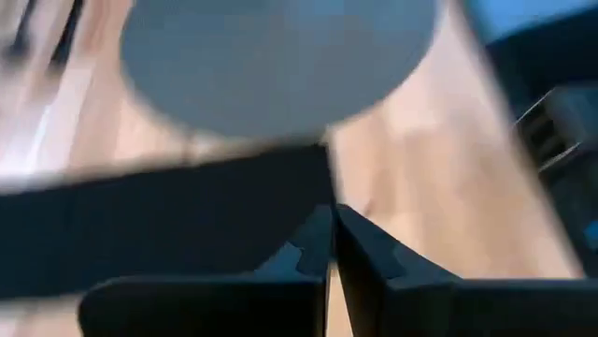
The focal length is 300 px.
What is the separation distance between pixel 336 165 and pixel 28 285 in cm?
29.0

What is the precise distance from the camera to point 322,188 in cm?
26.4

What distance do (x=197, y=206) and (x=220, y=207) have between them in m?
0.022

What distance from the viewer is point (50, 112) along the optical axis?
369 millimetres

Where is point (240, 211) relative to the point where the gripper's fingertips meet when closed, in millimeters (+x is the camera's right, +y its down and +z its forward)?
(-64, 15, 155)

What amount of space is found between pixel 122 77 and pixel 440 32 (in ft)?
1.262

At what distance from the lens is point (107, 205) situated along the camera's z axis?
11.38 inches

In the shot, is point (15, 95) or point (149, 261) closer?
point (149, 261)

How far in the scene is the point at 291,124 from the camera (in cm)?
29.9

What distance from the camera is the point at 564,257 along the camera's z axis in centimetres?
21.1

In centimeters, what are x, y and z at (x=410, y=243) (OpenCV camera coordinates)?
(8.4, 5.5, 23.2)

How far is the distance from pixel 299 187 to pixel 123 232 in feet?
0.540

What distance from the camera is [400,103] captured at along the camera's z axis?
296 mm

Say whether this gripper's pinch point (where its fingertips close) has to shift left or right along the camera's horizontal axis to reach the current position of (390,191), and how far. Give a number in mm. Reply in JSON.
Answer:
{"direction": "right", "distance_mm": 64}

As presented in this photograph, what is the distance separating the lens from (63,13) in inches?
18.64

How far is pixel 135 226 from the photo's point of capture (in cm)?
27.3

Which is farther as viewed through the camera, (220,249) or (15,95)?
(15,95)

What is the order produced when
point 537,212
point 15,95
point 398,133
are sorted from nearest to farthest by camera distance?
point 537,212, point 398,133, point 15,95

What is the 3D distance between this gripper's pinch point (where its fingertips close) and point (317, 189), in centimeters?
15.5

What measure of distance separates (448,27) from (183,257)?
360 millimetres

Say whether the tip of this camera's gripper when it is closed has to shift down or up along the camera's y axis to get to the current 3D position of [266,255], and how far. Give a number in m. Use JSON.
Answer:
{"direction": "down", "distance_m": 0.048}

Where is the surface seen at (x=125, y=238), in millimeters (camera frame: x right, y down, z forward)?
(-158, 60, 269)

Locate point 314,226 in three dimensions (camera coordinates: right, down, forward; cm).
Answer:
(0.4, 1.6, 8.7)

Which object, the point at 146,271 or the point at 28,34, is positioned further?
the point at 28,34

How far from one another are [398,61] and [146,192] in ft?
0.945

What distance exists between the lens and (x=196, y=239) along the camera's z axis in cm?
25.8

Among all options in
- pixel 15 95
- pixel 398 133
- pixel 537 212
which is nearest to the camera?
pixel 537 212
